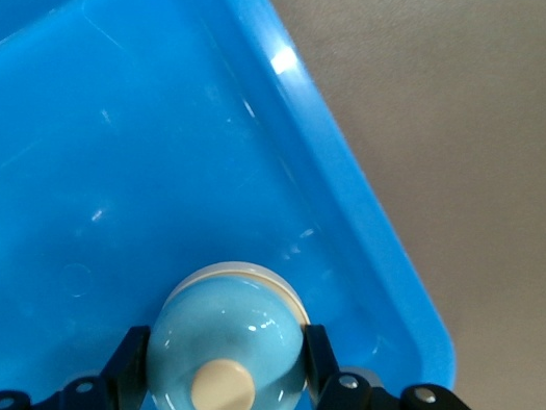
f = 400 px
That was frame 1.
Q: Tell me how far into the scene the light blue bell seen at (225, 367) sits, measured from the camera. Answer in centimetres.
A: approximately 12.5 cm
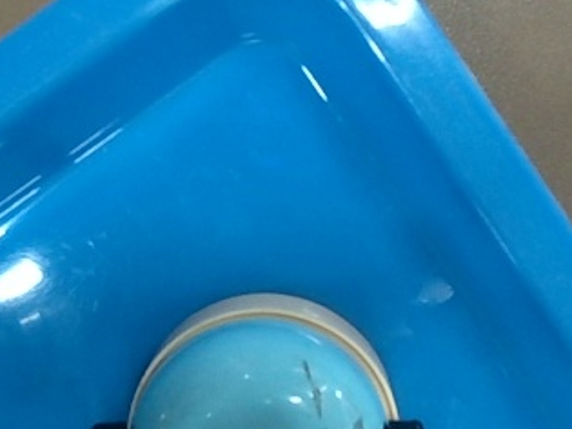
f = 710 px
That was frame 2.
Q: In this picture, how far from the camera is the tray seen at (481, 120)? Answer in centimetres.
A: approximately 13.9 cm
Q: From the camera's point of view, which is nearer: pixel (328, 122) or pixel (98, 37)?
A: pixel (98, 37)
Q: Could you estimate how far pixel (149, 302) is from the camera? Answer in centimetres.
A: approximately 17.5 cm
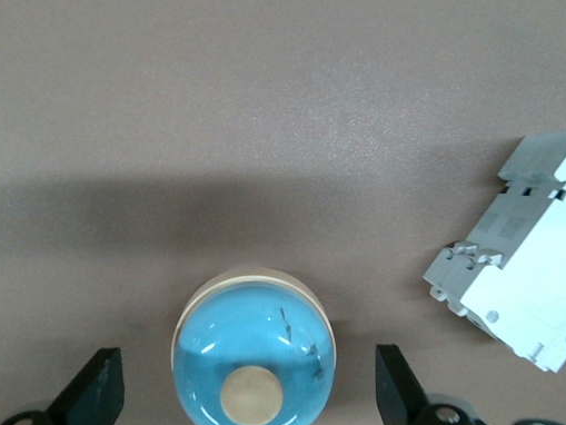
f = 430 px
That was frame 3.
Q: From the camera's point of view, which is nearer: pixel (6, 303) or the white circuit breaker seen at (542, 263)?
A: the white circuit breaker seen at (542, 263)
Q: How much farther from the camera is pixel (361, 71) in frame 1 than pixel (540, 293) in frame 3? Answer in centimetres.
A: 4.5 cm
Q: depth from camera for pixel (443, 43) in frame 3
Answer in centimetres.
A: approximately 16.7 cm
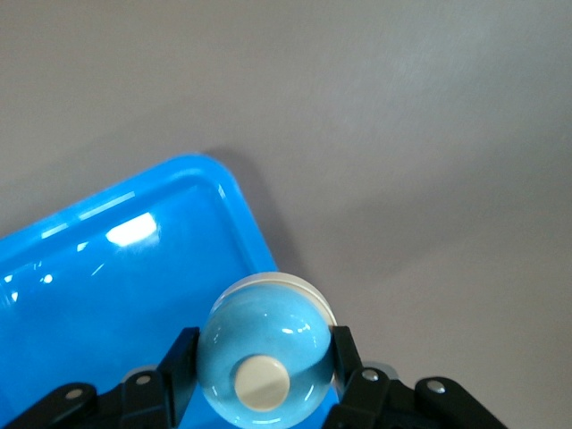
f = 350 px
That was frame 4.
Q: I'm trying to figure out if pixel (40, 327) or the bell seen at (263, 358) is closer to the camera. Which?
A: the bell seen at (263, 358)
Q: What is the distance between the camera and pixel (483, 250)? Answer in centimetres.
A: approximately 28.4 cm
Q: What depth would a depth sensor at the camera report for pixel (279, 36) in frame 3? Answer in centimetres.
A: approximately 16.3 cm
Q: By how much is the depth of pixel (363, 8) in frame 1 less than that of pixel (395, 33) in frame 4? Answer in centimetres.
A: 8.1 cm
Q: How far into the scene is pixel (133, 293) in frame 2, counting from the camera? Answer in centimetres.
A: approximately 17.5 cm
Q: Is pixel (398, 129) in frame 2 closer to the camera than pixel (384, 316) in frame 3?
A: yes
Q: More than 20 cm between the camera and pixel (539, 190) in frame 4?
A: yes
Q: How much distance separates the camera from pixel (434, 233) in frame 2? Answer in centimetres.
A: approximately 16.9 cm
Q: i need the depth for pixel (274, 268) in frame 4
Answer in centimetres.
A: approximately 25.8 cm
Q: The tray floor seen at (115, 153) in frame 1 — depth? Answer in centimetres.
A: approximately 18.2 cm
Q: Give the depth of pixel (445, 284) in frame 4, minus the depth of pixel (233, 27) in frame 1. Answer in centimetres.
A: 13.2 cm
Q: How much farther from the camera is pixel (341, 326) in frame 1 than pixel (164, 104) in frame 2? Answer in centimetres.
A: 3.1 cm
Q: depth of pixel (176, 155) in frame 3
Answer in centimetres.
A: approximately 16.6 cm
